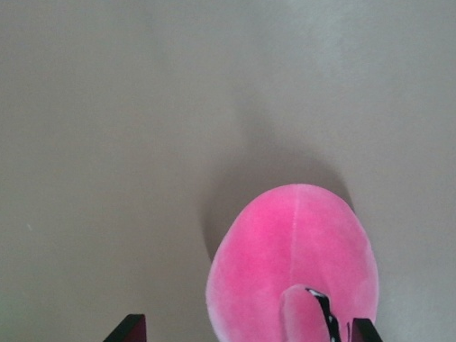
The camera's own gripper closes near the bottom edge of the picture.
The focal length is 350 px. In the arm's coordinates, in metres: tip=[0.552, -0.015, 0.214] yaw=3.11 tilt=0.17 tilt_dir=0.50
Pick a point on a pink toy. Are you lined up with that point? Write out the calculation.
Pink toy: at (293, 274)
Where the gripper would land: (270, 283)
Error right in the picture ≈ 0.015 m
Error up in the picture ≈ 0.006 m
Picture right, in the arm's axes = (cos(yaw), sin(yaw)) = (cos(3.11), sin(3.11)) = (-1.000, 0.032)
Picture up, in the arm's axes = (-sin(yaw), cos(yaw)) = (-0.032, -1.000)
Move = error right × picture right + error up × picture up = 0.015 × (-1.000, 0.032) + 0.006 × (-0.032, -1.000) = (-0.015, -0.006) m
Target = tip + move = (0.552, -0.015) + (-0.015, -0.006) = (0.537, -0.021) m
Length of the move = √((-0.015)² + (-0.006)²) = 0.016 m
Lined up (within 0.02 m)? 0.016 < 0.02, so yes
